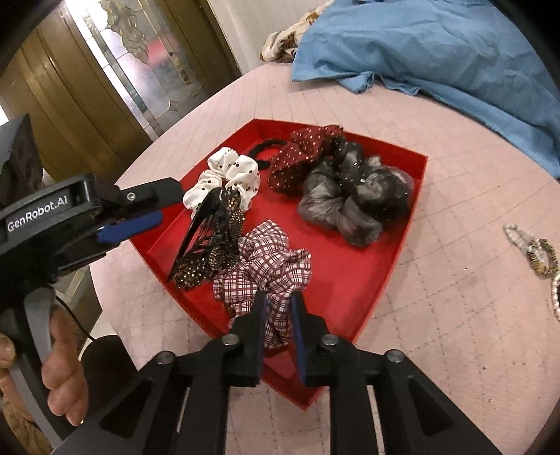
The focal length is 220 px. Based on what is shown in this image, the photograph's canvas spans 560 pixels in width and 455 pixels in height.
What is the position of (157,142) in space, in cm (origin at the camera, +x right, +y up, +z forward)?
(-32.5, 26.7, 47.7)

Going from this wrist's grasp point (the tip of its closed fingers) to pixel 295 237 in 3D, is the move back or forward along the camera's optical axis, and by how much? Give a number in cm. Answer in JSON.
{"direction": "forward", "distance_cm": 6.0}

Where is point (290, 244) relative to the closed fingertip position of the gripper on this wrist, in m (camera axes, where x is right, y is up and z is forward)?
(0.011, 0.033, 0.057)

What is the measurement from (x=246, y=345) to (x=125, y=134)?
95.8 centimetres

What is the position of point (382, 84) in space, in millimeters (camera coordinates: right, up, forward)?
(233, 345, 337)

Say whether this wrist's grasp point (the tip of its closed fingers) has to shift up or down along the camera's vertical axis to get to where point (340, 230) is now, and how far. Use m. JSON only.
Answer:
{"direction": "up", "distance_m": 0.044}

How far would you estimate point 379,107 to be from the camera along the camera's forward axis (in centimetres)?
28.6

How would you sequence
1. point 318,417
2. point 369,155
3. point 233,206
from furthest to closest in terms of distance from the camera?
point 369,155 → point 233,206 → point 318,417

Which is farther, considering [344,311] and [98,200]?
[344,311]

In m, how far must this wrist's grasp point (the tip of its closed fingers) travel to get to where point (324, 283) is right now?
0.048

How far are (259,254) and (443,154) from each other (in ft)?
0.870

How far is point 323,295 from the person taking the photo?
6.14 inches

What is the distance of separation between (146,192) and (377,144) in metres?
0.213

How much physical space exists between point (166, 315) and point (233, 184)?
151 millimetres

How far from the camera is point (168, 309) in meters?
0.185

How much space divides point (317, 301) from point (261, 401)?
0.289 ft

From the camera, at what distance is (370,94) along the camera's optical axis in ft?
1.045

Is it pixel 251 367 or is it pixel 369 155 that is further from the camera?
pixel 369 155

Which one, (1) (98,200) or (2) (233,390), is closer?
(1) (98,200)

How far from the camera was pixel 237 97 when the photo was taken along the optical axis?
1.514ft

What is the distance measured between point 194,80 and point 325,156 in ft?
3.274

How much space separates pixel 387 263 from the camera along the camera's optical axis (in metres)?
0.154

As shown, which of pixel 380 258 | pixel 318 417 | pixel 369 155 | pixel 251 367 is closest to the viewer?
pixel 251 367

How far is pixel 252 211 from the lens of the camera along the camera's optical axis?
0.714 feet

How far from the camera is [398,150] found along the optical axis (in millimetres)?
179

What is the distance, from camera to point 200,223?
178 mm

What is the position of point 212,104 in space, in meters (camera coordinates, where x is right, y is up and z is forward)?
(-0.177, 0.381, 0.492)
